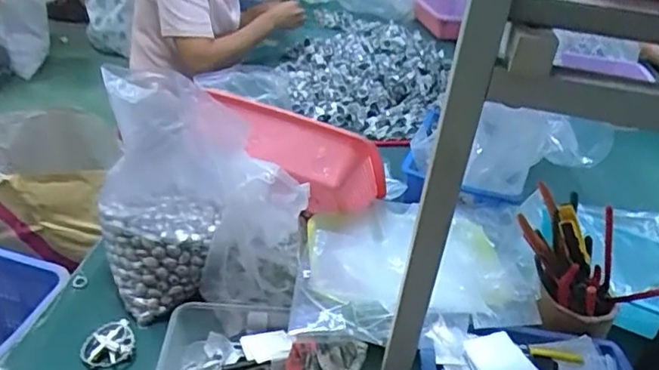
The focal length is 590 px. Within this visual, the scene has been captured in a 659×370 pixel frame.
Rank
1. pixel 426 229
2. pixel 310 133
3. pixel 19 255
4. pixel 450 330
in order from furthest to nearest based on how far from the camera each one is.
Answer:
pixel 19 255 > pixel 310 133 > pixel 450 330 > pixel 426 229

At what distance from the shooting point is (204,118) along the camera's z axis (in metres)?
0.726

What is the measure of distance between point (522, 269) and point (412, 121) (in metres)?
0.654

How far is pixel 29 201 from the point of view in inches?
47.09

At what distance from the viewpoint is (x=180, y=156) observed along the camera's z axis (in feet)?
2.542

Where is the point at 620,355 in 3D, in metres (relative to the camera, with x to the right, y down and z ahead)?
(0.350, 0.205, 0.706)

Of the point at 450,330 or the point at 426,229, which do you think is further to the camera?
the point at 450,330

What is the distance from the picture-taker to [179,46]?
2078mm

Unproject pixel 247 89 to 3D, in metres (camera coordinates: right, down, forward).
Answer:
(-0.172, -0.200, 1.233)

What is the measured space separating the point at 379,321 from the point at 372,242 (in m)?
0.175

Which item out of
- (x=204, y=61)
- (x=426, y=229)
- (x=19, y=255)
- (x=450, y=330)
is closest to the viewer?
(x=426, y=229)

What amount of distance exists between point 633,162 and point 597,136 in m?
0.109

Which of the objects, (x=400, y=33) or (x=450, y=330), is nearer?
(x=450, y=330)

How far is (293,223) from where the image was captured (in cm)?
74.4

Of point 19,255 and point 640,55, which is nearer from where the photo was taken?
point 19,255

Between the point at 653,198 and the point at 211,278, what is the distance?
928 mm

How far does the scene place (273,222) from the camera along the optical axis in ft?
2.368

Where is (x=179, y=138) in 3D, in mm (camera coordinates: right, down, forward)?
(-188, -58, 738)

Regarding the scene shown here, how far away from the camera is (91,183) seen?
1.232 meters

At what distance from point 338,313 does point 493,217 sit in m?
0.349

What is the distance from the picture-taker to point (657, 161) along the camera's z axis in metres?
1.185

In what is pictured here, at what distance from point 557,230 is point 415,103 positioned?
68.6 cm

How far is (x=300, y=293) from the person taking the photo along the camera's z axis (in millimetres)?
736
